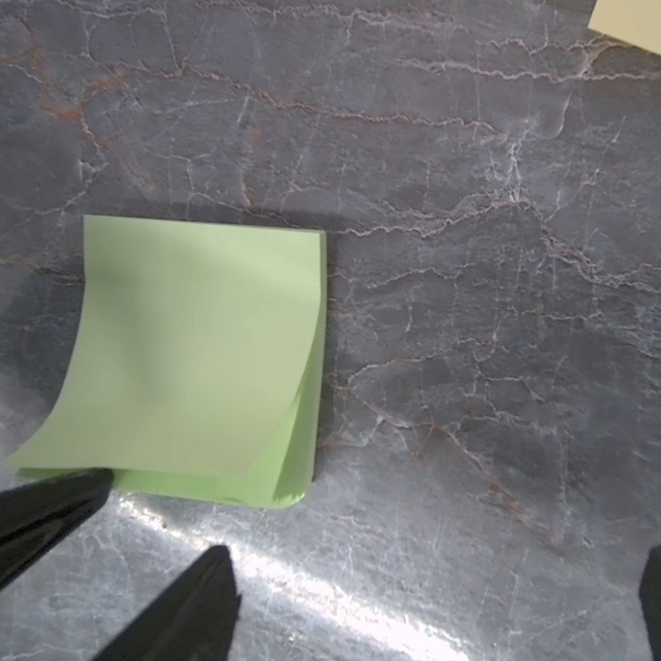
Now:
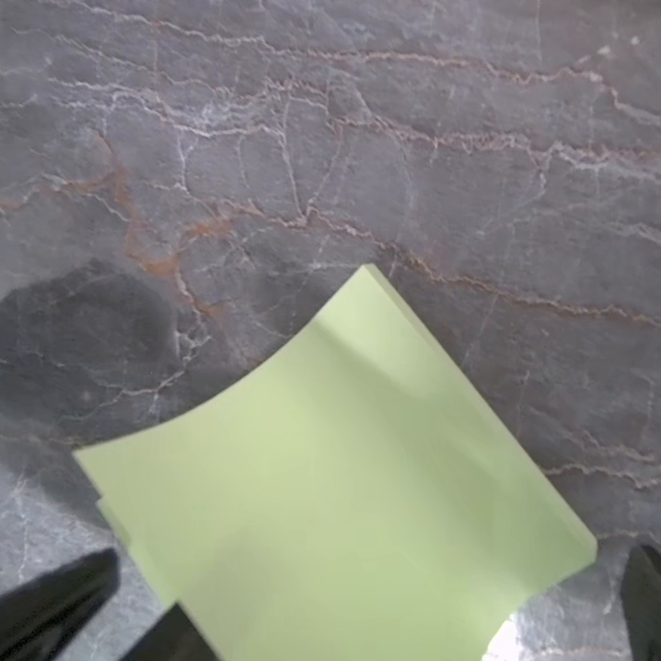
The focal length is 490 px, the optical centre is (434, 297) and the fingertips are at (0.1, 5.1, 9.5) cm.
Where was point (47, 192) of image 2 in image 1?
out of view
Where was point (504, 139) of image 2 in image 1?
[321, 8]
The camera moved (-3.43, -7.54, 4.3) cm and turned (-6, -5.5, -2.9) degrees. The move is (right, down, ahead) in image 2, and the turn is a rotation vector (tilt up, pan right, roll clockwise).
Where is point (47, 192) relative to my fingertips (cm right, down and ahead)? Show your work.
In image 1: out of view, so can't triangulate
Depth ≈ 13.5 cm
Right of the camera ≈ -10.8 cm
Down from the camera ≈ -2.7 cm
Offset = (right, down, depth) − fingertips = (-10.8, -2.7, 13.5) − (0.1, 5.1, 9.5) = (-10.9, -7.8, 4.0) cm
If I closed now, would that point be between the fingertips? no
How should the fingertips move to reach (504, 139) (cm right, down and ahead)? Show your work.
In image 1: (321, 8)
Lens distortion: small, but non-square pixels can throw off triangulation
Depth ≈ 11.6 cm
Right of the camera ≈ 1.6 cm
Down from the camera ≈ -3.5 cm
Offset = (right, down, depth) − fingertips = (1.6, -3.5, 11.6) − (0.1, 5.1, 9.5) = (1.5, -8.6, 2.1) cm
If I closed now, would that point be between the fingertips? no
